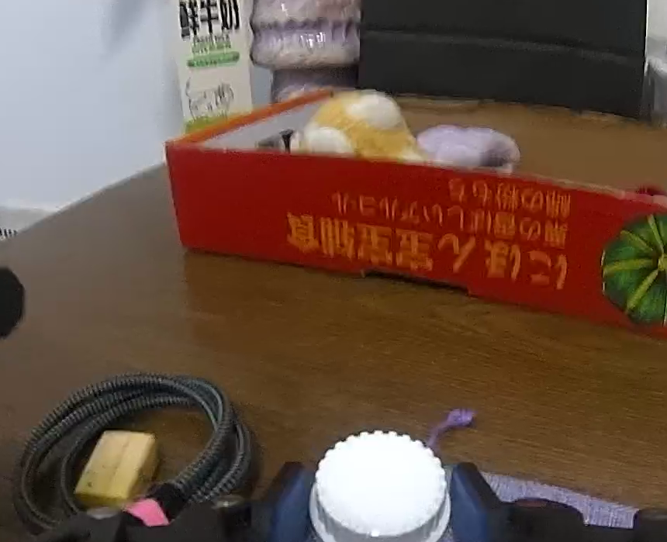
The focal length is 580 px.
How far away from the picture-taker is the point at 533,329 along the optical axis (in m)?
0.262

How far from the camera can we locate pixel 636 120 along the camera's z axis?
1.339 feet

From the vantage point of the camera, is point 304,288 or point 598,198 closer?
point 598,198

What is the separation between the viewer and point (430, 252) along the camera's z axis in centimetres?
28.9

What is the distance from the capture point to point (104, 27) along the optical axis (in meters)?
0.765

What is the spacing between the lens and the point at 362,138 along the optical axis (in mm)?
292

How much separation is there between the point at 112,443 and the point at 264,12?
0.450m

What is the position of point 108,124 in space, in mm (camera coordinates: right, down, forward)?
(-354, -236, 838)

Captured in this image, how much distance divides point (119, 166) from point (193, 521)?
2.839ft

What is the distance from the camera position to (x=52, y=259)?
1.241ft

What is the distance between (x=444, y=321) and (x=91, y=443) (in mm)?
168

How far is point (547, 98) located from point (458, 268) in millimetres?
237

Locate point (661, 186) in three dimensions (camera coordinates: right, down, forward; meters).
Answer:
(0.264, -0.076, 0.412)

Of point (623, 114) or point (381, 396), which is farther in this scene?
point (623, 114)

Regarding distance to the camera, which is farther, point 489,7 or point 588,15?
point 489,7

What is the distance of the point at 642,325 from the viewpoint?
0.251m

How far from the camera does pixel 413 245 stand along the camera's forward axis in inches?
11.45

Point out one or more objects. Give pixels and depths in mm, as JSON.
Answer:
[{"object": "white cap", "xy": [379, 499], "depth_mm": 125}]
